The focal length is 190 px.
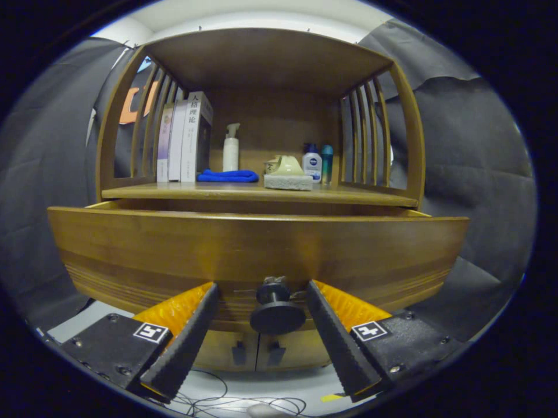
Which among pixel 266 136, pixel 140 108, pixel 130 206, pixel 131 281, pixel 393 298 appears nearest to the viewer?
pixel 131 281

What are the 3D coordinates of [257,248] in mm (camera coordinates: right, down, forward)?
(-16, 34, 136)

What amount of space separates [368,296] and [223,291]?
0.500 feet

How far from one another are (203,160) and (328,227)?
0.414 metres

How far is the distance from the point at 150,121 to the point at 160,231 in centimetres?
35.9

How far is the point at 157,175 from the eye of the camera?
36.8 centimetres

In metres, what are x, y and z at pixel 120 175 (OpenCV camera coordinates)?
(-0.808, -0.205, 0.683)

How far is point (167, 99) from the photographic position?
35.7 cm

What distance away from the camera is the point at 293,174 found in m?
0.257

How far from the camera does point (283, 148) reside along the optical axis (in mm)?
542

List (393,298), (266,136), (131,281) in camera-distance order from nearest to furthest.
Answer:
(131,281) → (393,298) → (266,136)

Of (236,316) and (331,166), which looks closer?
(236,316)

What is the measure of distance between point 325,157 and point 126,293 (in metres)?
0.590

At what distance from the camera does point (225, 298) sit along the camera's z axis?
14.3 cm

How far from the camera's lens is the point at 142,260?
125mm

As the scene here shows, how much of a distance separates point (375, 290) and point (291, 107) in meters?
0.596

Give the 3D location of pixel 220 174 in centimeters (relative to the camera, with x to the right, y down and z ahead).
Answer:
(-13.2, -9.0, 40.2)

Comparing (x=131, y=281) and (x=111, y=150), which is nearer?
(x=131, y=281)

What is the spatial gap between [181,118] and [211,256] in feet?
1.302

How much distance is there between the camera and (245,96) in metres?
0.488

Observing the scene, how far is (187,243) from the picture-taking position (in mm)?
128

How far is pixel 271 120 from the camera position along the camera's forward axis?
1.702 feet

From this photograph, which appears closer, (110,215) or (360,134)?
(110,215)
